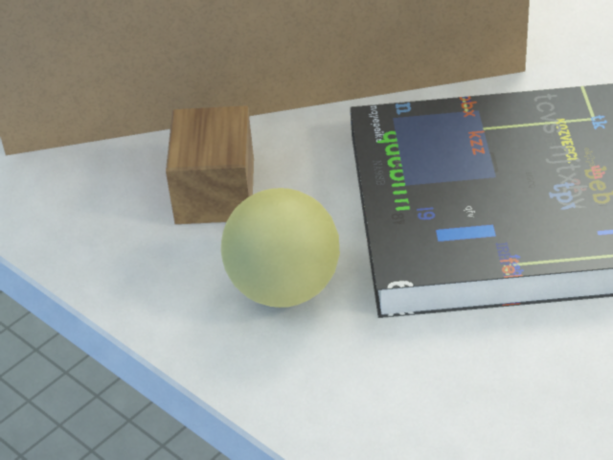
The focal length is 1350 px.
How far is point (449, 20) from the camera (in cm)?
74.6
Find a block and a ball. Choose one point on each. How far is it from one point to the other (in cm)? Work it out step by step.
Block: at (209, 163), depth ≈ 67.6 cm
Ball: at (280, 247), depth ≈ 61.5 cm
Offset across the image ≈ 5.5 cm
Depth offset = 67.6 − 61.5 = 6.1 cm
Total distance = √(offset across the image² + depth offset²) = √(5.5² + 6.1²) = 8.2 cm
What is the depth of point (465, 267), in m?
0.637
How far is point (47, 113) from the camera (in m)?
0.738
